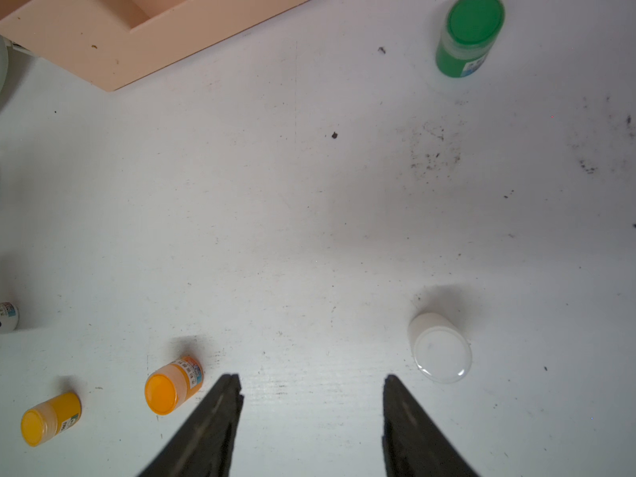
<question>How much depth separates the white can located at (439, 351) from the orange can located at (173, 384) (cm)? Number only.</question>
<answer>4.2</answer>
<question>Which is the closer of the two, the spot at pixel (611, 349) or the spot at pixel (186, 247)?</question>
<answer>spot at pixel (611, 349)</answer>
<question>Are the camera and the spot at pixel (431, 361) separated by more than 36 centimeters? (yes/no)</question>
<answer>No.</answer>
